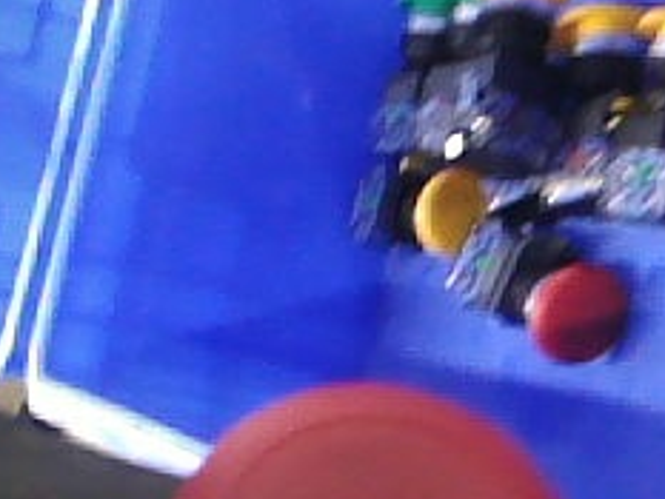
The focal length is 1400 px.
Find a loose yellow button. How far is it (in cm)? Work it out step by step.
Pixel: (455, 215)
Endpoints: (422, 246), (475, 171)
Size in the image = sqrt((475 - 422)^2 + (246 - 171)^2) = 92 px
Physical size: about 3.8 cm
Distance from the camera = focal length * physical size / size in the image = 1400 * 3.8 / 92 = 57.8 cm
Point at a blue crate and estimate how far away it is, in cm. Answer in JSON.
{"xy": [226, 61], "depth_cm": 63.3}
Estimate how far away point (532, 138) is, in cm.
54.7
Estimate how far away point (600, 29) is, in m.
0.532
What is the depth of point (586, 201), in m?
0.533
